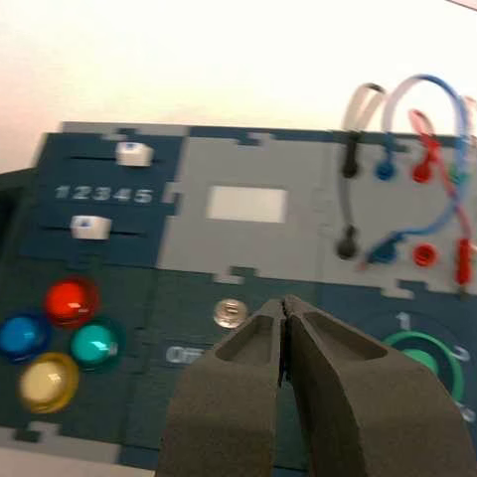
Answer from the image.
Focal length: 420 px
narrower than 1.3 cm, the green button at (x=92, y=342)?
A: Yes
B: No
B
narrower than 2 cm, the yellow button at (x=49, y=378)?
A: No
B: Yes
A
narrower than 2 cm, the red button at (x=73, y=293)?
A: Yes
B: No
B
